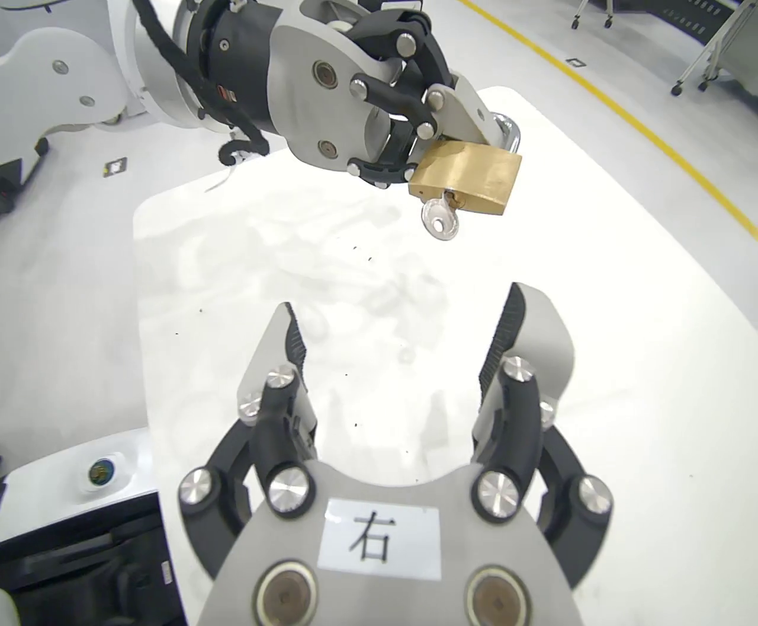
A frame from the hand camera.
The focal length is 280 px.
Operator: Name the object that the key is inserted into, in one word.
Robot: Padlock
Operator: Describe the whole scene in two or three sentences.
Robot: Two robotic grippers are positioned over a white table, the nearer one open and empty with a white label on it. The other gripper holds a brass padlock with a silver key in it. Around the table is a pale floor with a yellow line running across it.
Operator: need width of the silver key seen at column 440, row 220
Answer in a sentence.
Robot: I'd estimate 16 millimetres.
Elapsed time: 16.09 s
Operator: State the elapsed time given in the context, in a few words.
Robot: 16.09 s
